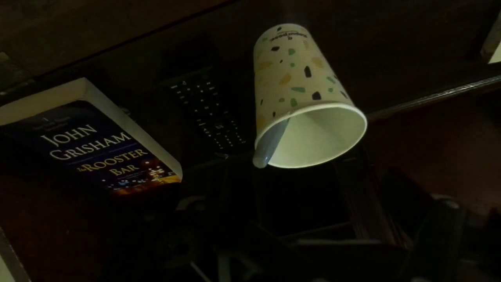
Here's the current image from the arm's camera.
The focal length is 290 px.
Input: Which vertical edge of the picture, left or right, is furthest from the dark John Grisham book?
Output: Right
Input: To avoid crossing, the arm entering from the image's left edge should take which object, the paper cup or the dark John Grisham book?
Output: The dark John Grisham book
